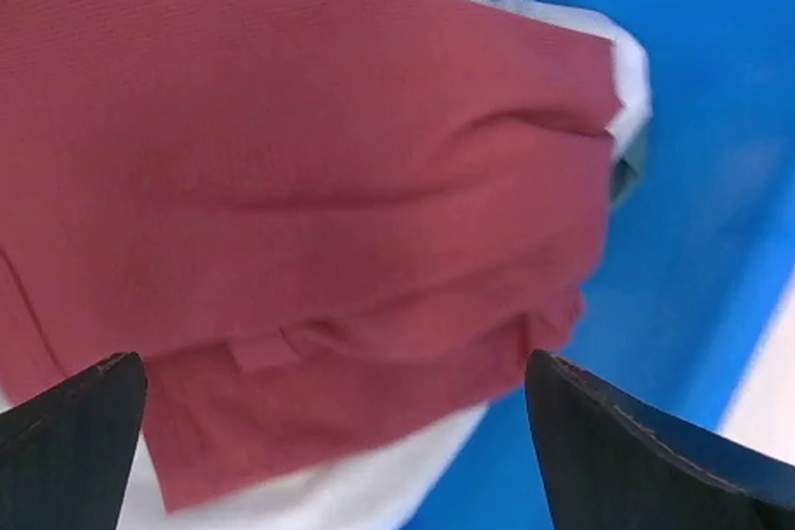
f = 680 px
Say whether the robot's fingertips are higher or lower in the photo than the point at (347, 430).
higher
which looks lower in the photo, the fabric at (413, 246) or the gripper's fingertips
the gripper's fingertips
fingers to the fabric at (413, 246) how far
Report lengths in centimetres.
6.0 cm
